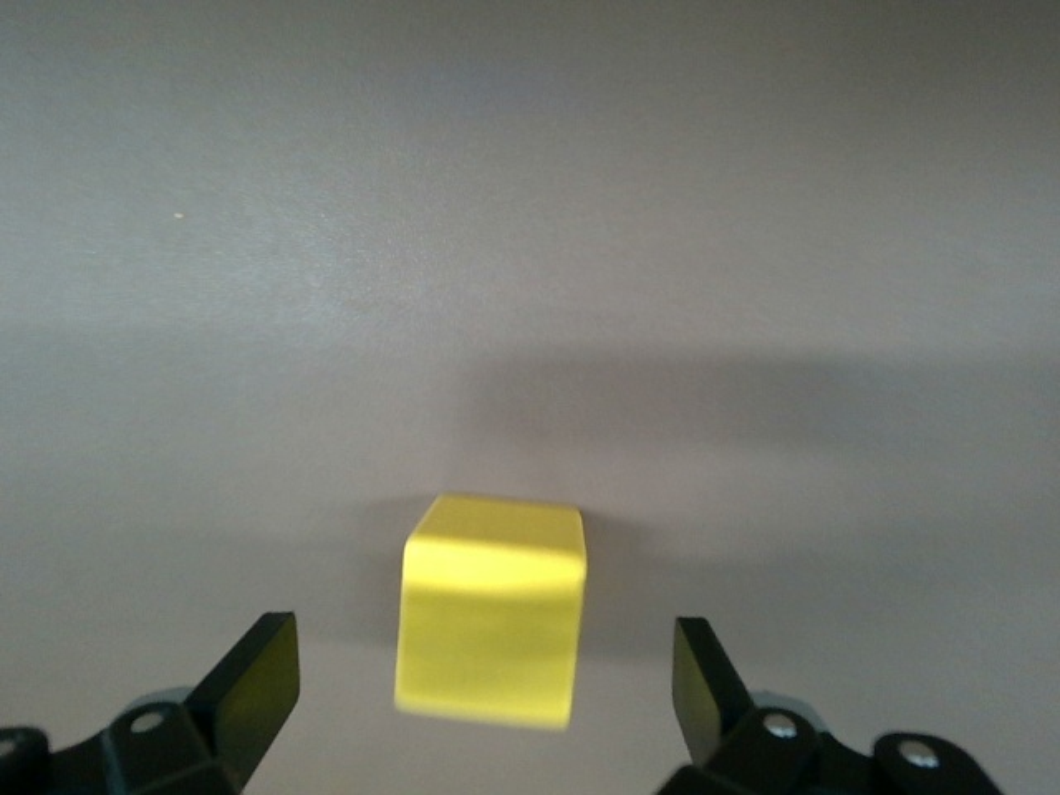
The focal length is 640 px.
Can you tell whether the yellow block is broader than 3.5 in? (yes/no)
no

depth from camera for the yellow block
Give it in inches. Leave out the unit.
6.6

